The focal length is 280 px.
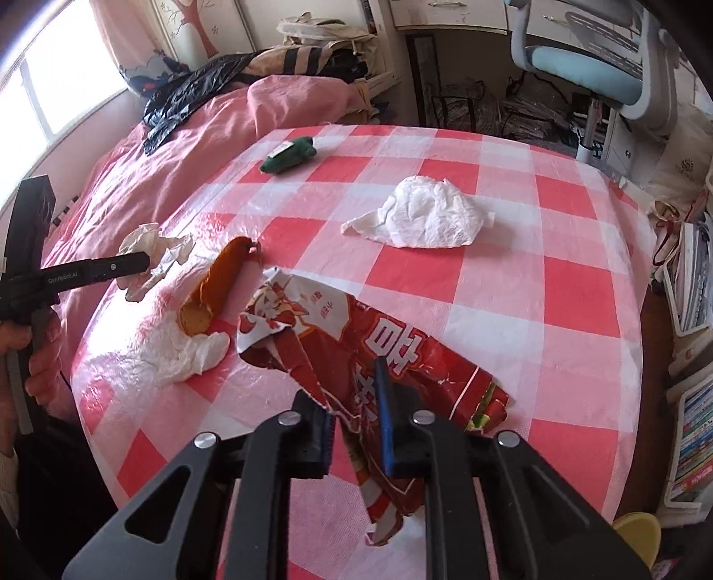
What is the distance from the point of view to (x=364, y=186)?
23.2 centimetres

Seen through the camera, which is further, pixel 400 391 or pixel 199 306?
pixel 199 306

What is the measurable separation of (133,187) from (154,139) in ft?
0.961

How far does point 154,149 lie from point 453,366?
0.719 metres

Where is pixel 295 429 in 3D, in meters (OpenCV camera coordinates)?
(-0.018, 0.038, 0.073)

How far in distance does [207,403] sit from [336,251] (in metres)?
0.135

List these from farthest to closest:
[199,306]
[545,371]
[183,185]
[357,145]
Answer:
[183,185]
[357,145]
[199,306]
[545,371]

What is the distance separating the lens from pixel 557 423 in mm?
95

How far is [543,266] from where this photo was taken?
146 millimetres

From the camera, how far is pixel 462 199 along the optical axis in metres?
0.165

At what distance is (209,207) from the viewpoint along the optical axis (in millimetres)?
285

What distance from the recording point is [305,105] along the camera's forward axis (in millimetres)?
432

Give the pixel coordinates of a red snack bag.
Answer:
(356,357)

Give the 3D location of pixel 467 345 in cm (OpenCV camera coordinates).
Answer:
(5.7, 2.4, 13.2)

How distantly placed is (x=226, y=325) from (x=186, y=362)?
39mm

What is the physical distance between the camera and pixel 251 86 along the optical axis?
454 millimetres

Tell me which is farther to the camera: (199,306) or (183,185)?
(183,185)

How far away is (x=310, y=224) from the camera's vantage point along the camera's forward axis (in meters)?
0.217
